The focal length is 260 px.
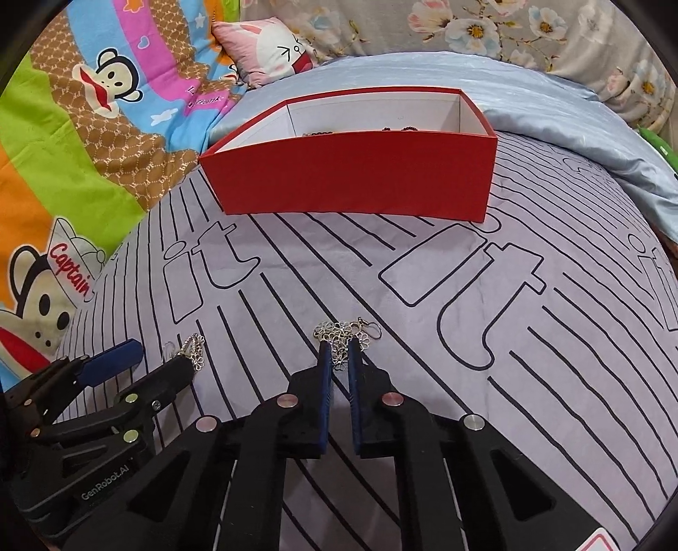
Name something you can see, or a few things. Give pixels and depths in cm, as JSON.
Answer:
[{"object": "red box", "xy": [351, 173], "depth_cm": 16.7}, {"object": "flower earring", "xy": [344, 333], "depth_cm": 13.6}, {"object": "bed", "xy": [529, 381], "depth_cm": 9.8}]

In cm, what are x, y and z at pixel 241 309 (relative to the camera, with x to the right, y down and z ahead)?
(-6.2, 1.5, 15.8)

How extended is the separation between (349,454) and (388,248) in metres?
0.121

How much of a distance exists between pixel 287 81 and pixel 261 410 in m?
0.887

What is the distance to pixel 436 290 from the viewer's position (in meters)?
0.141

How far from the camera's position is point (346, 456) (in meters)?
0.098

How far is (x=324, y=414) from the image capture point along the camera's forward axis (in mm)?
75

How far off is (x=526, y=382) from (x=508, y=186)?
6.77 inches

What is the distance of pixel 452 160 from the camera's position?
0.448ft

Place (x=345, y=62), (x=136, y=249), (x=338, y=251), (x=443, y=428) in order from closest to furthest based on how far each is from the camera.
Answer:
(x=443, y=428) → (x=338, y=251) → (x=136, y=249) → (x=345, y=62)

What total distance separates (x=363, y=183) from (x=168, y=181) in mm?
404

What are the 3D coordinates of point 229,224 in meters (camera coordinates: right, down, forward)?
(-0.102, -0.055, 0.221)

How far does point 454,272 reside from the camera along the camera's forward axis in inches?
5.71

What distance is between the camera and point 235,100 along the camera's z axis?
52.5 centimetres

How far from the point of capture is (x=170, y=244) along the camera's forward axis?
0.224 m

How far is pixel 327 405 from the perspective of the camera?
0.080 metres

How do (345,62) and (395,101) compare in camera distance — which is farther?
(345,62)

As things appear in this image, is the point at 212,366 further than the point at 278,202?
No
